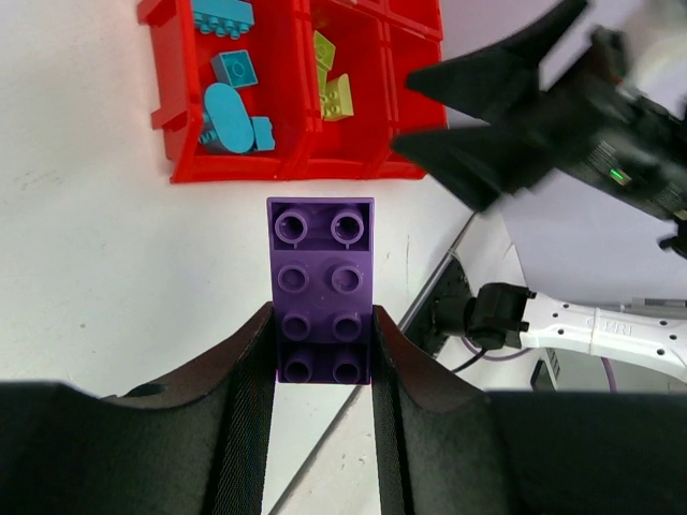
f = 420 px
### what depth is the red tray at
around 46.3 centimetres

### With the gripper opened to 6.3 centimetres, will the purple lego fit between the fingers?
yes

